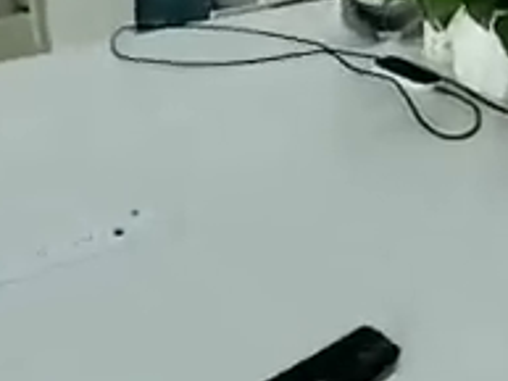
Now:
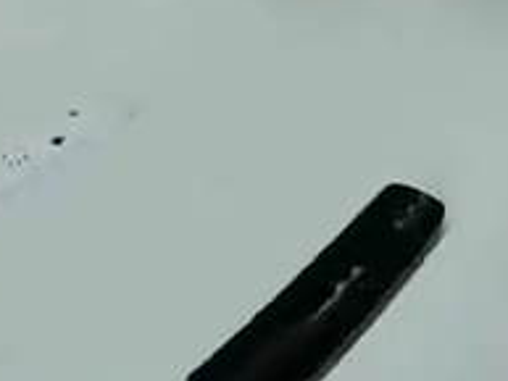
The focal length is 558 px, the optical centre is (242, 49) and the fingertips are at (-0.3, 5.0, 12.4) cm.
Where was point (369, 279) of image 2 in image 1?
out of view
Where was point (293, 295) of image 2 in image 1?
out of view
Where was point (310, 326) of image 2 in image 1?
out of view
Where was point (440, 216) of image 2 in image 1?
[395, 357]
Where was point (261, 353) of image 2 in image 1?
out of view
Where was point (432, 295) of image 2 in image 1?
out of view
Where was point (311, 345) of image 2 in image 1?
out of view
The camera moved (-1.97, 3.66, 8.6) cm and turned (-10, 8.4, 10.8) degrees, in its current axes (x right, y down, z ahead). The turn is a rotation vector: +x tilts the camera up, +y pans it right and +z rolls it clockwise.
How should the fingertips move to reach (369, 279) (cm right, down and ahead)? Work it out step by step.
Same point in image 1: out of view, so can't triangulate
Depth by eye ≈ 23.5 cm
Right of the camera ≈ 5.8 cm
Down from the camera ≈ 10.5 cm
Offset = (right, down, depth) - fingertips = (5.8, 10.5, 23.5) - (-0.3, 5.0, 12.4) = (6.1, 5.5, 11.1) cm
Between the fingers? no
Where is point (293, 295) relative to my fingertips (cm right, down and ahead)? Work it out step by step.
Same point in image 1: out of view, so can't triangulate
Depth by eye ≈ 23.4 cm
Right of the camera ≈ 2.3 cm
Down from the camera ≈ 11.1 cm
Offset = (right, down, depth) - fingertips = (2.3, 11.1, 23.4) - (-0.3, 5.0, 12.4) = (2.6, 6.1, 11.0) cm
Between the fingers? no
